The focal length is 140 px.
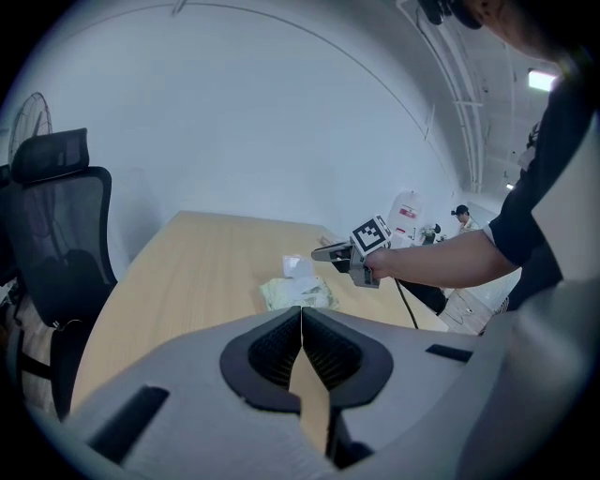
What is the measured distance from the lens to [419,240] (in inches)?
79.75

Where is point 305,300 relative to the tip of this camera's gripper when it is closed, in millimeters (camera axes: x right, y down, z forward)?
(3, 87, 189)

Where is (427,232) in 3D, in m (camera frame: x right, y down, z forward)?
(2.253, -0.079, 2.017)

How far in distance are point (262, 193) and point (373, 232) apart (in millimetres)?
751

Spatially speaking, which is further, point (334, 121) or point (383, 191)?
point (383, 191)

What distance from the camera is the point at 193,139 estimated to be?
22.07 inches

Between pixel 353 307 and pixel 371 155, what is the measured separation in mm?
1226

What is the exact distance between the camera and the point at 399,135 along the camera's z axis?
1.067 meters

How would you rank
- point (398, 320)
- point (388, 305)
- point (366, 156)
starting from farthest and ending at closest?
point (366, 156)
point (388, 305)
point (398, 320)

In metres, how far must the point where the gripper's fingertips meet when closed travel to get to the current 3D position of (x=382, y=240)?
0.228

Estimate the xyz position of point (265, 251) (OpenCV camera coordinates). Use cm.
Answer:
(-13.6, 5.7, 55.1)

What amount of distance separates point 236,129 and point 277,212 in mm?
566

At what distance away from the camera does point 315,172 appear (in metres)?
0.936

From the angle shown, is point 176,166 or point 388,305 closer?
point 388,305

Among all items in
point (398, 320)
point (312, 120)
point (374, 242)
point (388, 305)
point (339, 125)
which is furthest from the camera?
point (339, 125)

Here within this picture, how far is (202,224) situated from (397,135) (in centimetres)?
179.8

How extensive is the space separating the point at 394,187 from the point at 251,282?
1645mm

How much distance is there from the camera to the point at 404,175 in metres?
1.321

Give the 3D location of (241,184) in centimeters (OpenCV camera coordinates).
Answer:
(-35.0, -31.8, 78.0)

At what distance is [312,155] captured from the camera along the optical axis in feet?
2.863

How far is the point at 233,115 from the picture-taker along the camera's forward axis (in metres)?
0.590

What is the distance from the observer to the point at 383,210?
1408mm

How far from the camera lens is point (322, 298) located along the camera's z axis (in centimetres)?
31.9

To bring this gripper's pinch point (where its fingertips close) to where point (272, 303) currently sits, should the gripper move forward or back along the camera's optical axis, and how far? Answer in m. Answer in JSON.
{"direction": "forward", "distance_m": 0.183}

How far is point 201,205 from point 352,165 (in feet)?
3.691

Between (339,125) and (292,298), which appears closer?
(292,298)

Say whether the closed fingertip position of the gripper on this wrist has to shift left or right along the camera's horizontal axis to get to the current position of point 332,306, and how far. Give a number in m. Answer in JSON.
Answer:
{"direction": "right", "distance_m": 0.073}
